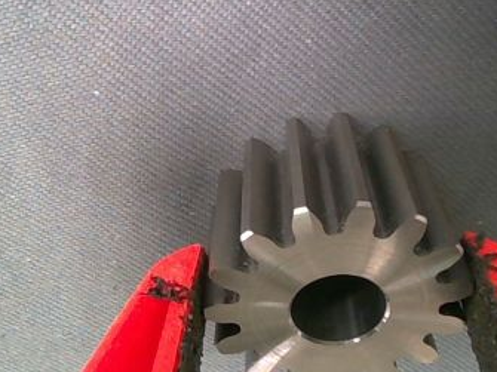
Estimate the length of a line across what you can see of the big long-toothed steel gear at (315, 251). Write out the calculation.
Actual span ≈ 3.7 cm
Endpoints: (209, 247), (459, 257)
Apparent span = √((459 - 209)² + (257 - 247)²) = 250 px
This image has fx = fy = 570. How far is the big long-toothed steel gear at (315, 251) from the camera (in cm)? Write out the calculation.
Distance from the camera = focal length · actual span / apparent span = 570 · 3.7 / 250 = 8.4 cm
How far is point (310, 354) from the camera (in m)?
0.091
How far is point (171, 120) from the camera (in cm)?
9.9
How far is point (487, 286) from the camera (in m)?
0.079
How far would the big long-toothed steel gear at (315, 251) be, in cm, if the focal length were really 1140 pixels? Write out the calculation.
Distance from the camera = focal length · actual span / apparent span = 1140 · 3.7 / 250 = 16.9 cm
